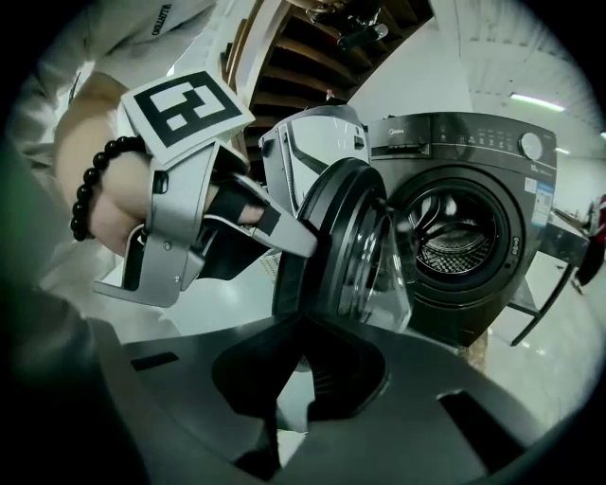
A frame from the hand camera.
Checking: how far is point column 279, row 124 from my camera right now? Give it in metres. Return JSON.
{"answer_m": 0.735}
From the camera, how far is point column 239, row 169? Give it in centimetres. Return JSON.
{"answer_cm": 7.5}
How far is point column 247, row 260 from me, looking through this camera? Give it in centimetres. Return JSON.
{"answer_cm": 13.9}
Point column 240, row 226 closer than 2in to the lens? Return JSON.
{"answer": false}
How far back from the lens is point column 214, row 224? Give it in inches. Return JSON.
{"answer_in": 3.2}
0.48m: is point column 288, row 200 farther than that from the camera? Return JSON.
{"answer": true}
